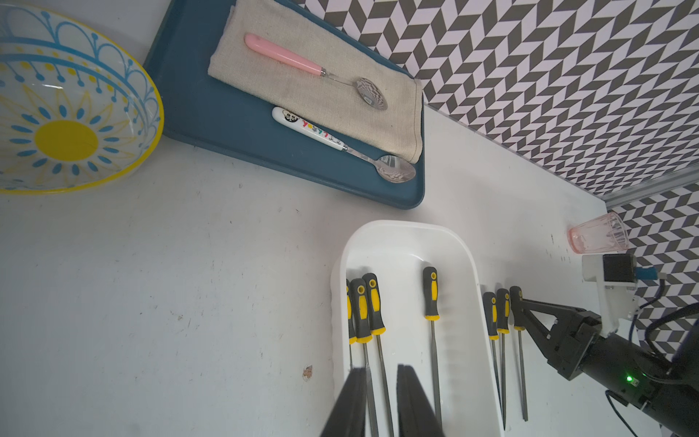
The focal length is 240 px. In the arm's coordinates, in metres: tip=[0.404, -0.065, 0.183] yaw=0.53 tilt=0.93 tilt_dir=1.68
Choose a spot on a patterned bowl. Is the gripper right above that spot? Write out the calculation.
Patterned bowl: pixel (76, 113)
Spot straight below the gripper: (280, 342)
Gap right in the image: about -0.187 m
Gap up in the image: about 0.176 m
Image right, in the arm's axes = (cos(yaw), sin(yaw)) = (cos(0.53), sin(0.53)) = (0.863, 0.506)
Image up, in the arm's axes = (-sin(yaw), cos(yaw)) = (-0.506, 0.863)
Move = gap right * image right + gap up * image up = -0.187 * (0.863, 0.506) + 0.176 * (-0.506, 0.863) = (-0.250, 0.057) m
Goal = tip + move = (0.404, -0.065) + (-0.250, 0.057) = (0.154, -0.008) m
Length of the move = sqrt((-0.250)^2 + 0.057^2) = 0.256 m
Lined up (within 0.02 m)? 0.256 >= 0.02, so no
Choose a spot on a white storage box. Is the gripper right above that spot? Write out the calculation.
White storage box: pixel (400, 234)
Spot straight below the gripper: (280, 342)
Gap right in the image: about 0.122 m
Gap up in the image: about 0.111 m
Image right, in the arm's axes = (cos(yaw), sin(yaw)) = (cos(0.53), sin(0.53)) = (0.863, 0.506)
Image up, in the arm's axes = (-sin(yaw), cos(yaw)) = (-0.506, 0.863)
Move = gap right * image right + gap up * image up = 0.122 * (0.863, 0.506) + 0.111 * (-0.506, 0.863) = (0.049, 0.158) m
Goal = tip + move = (0.404, -0.065) + (0.049, 0.158) = (0.453, 0.093) m
Length of the move = sqrt(0.049^2 + 0.158^2) = 0.165 m
Lined up (within 0.02 m)? 0.165 >= 0.02, so no
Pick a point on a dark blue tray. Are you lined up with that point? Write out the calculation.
Dark blue tray: pixel (197, 113)
Spot straight below the gripper: (280, 342)
Gap right in the image: about -0.107 m
Gap up in the image: about 0.211 m
Image right, in the arm's axes = (cos(yaw), sin(yaw)) = (cos(0.53), sin(0.53)) = (0.863, 0.506)
Image up, in the arm's axes = (-sin(yaw), cos(yaw)) = (-0.506, 0.863)
Move = gap right * image right + gap up * image up = -0.107 * (0.863, 0.506) + 0.211 * (-0.506, 0.863) = (-0.199, 0.128) m
Goal = tip + move = (0.404, -0.065) + (-0.199, 0.128) = (0.205, 0.063) m
Length of the move = sqrt((-0.199)^2 + 0.128^2) = 0.237 m
Lined up (within 0.02 m)? 0.237 >= 0.02, so no
